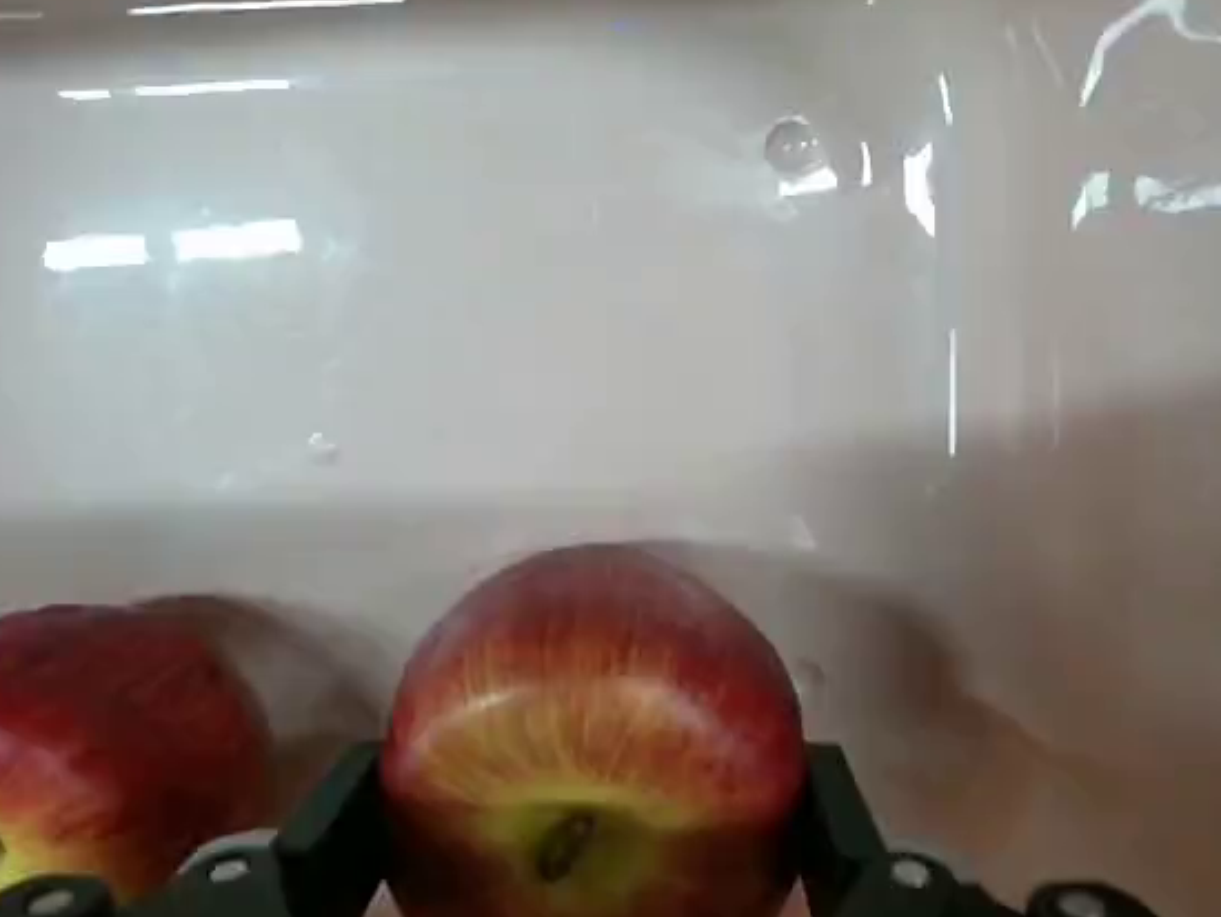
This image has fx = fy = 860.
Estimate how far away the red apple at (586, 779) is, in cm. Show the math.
Physical size ≈ 6.3 cm
Edges: (382, 779), (802, 779)
Apparent size = 802 − 382 = 420 px
Distance = focal length × physical size ÷ apparent size = 860 × 6.3 ÷ 420 = 12.9 cm
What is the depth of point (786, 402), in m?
0.184
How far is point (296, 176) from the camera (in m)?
0.177
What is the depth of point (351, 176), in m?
0.177
